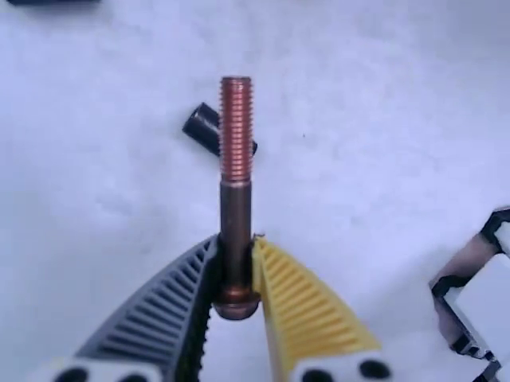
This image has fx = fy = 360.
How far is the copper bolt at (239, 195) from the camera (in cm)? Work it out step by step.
True size ≈ 7.7 cm
Opposite edges: (236, 319), (243, 77)
Size in the image = √((243 - 236)² + (319 - 77)²) = 242 px
Depth = focal length · true size / size in the image = 360 · 7.7 / 242 = 11.5 cm
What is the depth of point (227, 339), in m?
0.256
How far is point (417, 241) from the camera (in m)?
0.229
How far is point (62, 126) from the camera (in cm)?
17.9
